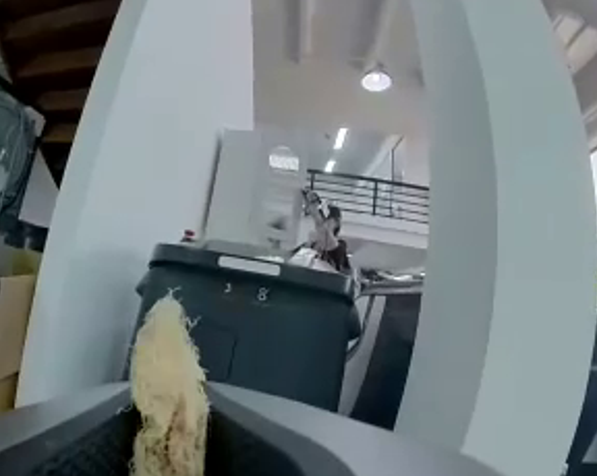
[request] Can you tell how far the spot at pixel (5,321) is from the camera?
(1) 487 millimeters
(2) 294 millimeters
[reply] 1
[request] The spot at pixel (119,75): less than 1000 millimeters from camera?
(1) Yes
(2) No
[reply] 1
[request] Give me the difference in range between the spot at pixel (328,354) and the spot at pixel (455,85), the first being farther.
(1) 313 millimeters
(2) 151 millimeters
[reply] 2
[request] What distance separates the spot at pixel (106,276) from the camera?
(1) 479 millimeters
(2) 300 millimeters
(3) 763 millimeters
(4) 188 millimeters
[reply] 3
[request] Which one is less deep in the scene, the spot at pixel (48,56) or the spot at pixel (92,259)?
(1) the spot at pixel (92,259)
(2) the spot at pixel (48,56)
[reply] 1
[request] Between the spot at pixel (5,321) and the spot at pixel (48,56), how far is it?
(1) 5593 millimeters
(2) 3282 millimeters
(3) 1926 millimeters
[reply] 3
[request] Any idea how far the spot at pixel (455,85) is from the spot at pixel (92,259)?
(1) 894 millimeters
(2) 534 millimeters
(3) 1497 millimeters
(4) 2507 millimeters
[reply] 1
